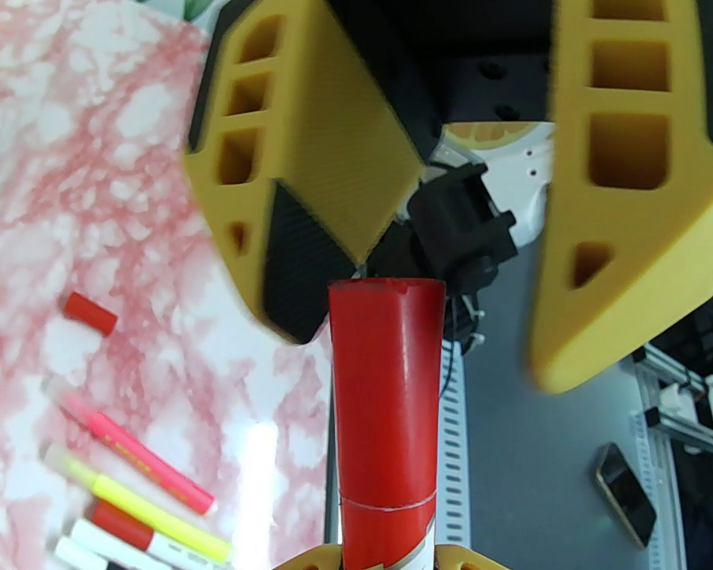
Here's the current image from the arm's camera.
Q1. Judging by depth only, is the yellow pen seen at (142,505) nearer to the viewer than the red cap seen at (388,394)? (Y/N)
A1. N

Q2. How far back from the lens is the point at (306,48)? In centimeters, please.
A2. 8.3 centimeters

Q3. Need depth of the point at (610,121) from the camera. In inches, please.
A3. 2.2 inches

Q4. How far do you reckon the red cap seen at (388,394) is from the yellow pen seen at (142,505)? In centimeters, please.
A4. 26.8 centimeters

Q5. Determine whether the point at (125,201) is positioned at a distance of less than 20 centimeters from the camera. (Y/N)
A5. N

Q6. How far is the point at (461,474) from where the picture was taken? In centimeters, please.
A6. 42.9 centimeters

